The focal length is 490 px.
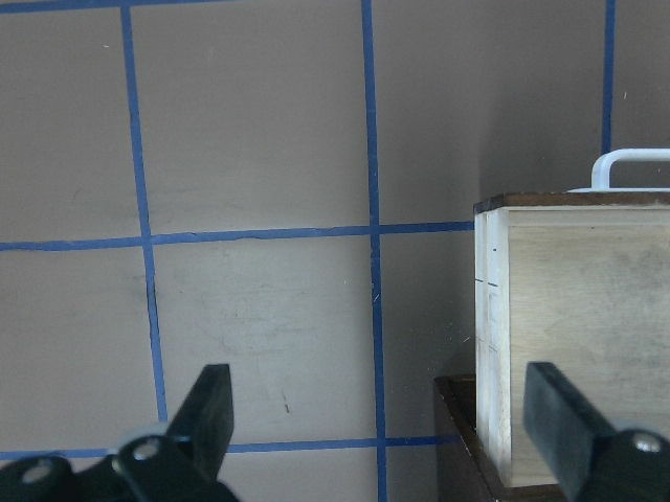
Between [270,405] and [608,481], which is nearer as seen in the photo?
[608,481]

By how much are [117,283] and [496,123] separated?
1.407 feet

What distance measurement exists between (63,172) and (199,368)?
249 millimetres

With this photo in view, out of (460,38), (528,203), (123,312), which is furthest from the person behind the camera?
(123,312)

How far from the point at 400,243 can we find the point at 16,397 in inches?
17.79

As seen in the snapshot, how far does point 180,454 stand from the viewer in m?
0.099

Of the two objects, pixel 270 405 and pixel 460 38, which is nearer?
pixel 460 38

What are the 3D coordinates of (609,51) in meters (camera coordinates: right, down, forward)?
(0.268, -0.200, 0.491)

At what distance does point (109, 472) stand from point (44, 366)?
1.717ft

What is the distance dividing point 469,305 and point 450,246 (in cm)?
6.8

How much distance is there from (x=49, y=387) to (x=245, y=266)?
255 millimetres

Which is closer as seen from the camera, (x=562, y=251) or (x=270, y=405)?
(x=562, y=251)

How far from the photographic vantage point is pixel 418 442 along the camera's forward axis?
542 millimetres

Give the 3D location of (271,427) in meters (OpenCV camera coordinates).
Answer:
(-0.079, 0.196, 0.539)

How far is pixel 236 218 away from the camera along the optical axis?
1.675ft

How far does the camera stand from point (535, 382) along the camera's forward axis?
0.134 metres

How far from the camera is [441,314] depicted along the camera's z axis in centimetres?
52.4

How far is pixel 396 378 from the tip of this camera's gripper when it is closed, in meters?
0.390

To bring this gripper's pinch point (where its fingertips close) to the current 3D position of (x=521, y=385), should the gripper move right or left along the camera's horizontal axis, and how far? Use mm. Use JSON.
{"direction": "right", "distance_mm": 136}

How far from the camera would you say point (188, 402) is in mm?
120

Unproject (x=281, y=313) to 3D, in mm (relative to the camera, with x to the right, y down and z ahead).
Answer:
(-66, 68, 523)

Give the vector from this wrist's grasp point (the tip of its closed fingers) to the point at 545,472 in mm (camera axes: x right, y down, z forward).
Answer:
(150, 139, 231)

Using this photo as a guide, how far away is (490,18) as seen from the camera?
0.487 metres

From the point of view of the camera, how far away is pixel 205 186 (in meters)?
0.507

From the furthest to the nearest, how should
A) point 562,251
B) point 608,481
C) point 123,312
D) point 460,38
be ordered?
point 123,312 > point 460,38 > point 562,251 > point 608,481

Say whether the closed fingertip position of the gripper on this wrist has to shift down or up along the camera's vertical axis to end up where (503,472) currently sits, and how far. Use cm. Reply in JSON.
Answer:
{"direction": "down", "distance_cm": 12.3}

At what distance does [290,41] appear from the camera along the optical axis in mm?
489
